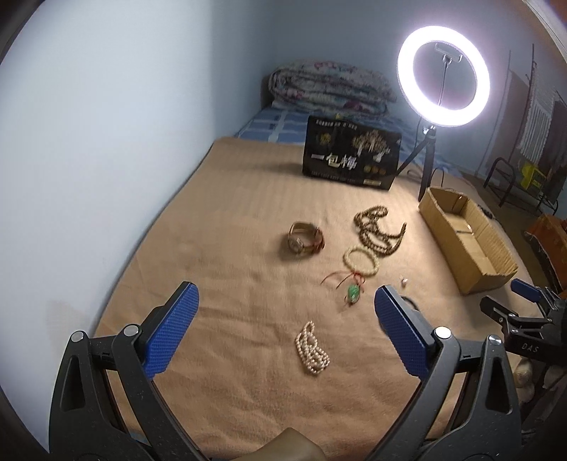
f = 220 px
The vector from the surface at 330,231 to the surface at 282,385 has a length of 26.7 centimetres.
The range from the camera to the surface at 330,231 is 38.6 centimetres.
Measured in 3D, the distance from the surface at 153,225 to the surface at 451,212 is 70.1 centimetres.
From the viewpoint of this photo, the surface at 324,263 is 33.3 centimetres away.
Of the surface at 451,212 and the surface at 153,225, the one sitting further away is the surface at 451,212.
Taking depth into account, the surface at 292,42 and the surface at 324,263 are 153.5 centimetres apart.
The surface at 191,218 lies at roughly 38.5 centimetres from the camera.
